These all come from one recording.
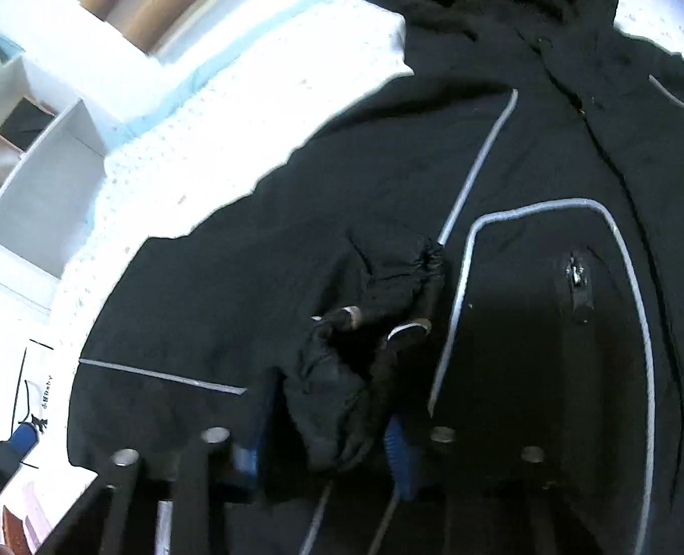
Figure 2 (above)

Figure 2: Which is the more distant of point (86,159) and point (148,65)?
point (86,159)

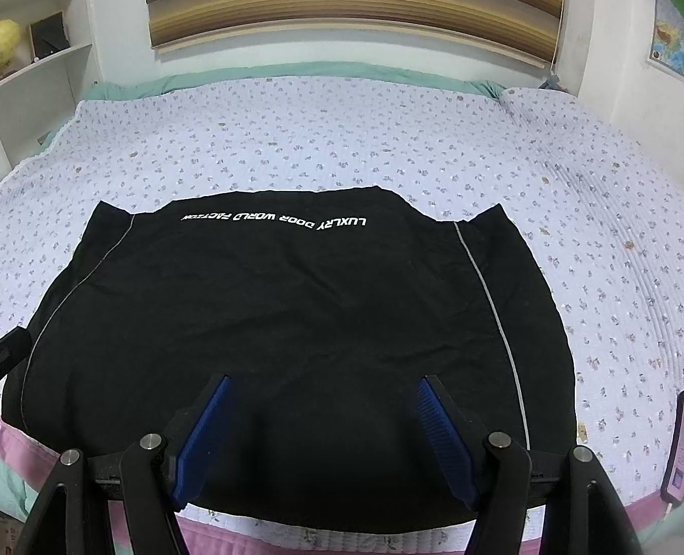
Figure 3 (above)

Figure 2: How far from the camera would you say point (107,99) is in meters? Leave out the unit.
0.511

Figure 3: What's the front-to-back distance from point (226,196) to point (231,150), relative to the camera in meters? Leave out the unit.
0.249

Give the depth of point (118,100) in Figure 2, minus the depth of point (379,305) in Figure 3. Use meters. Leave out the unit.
0.306

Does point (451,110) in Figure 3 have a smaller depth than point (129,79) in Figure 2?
no

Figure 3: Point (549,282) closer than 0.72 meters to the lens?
yes

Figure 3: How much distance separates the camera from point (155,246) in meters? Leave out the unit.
0.240

